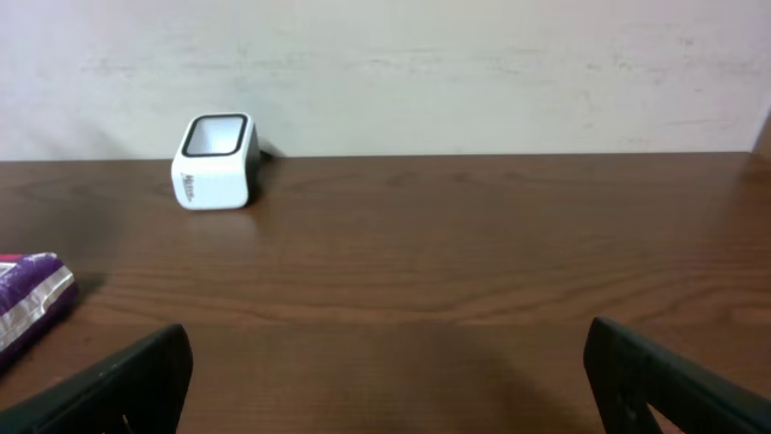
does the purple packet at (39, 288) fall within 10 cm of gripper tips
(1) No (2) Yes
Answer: 1
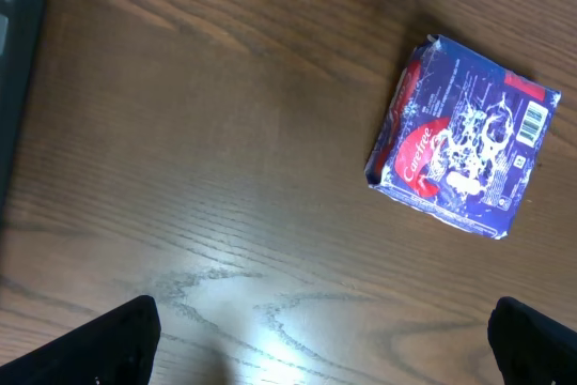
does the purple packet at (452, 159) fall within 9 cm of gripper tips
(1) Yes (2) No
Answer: 2
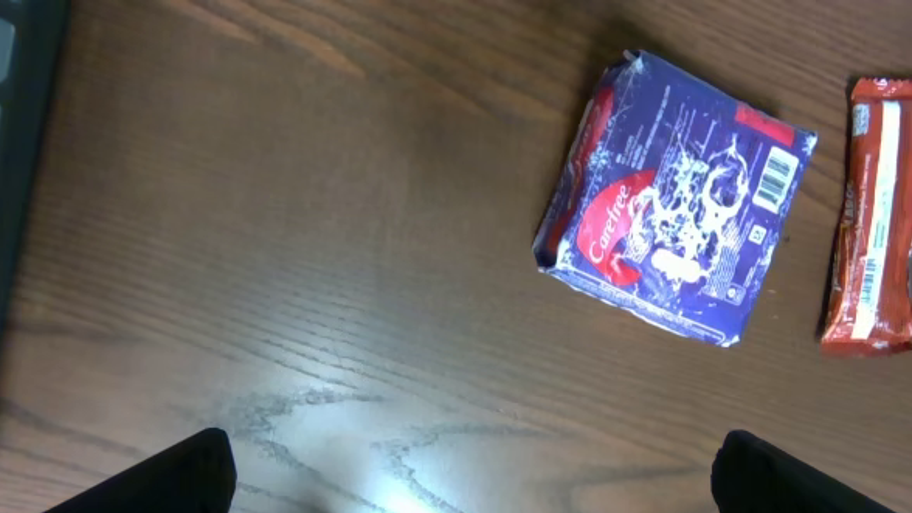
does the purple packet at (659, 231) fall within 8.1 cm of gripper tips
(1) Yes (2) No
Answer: 2
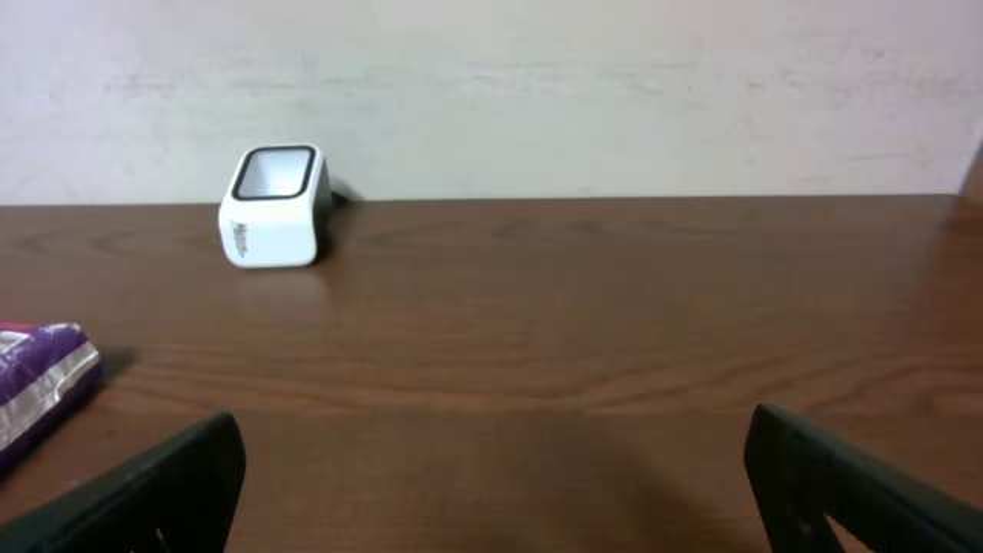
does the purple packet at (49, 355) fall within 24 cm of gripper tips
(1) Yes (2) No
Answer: 2
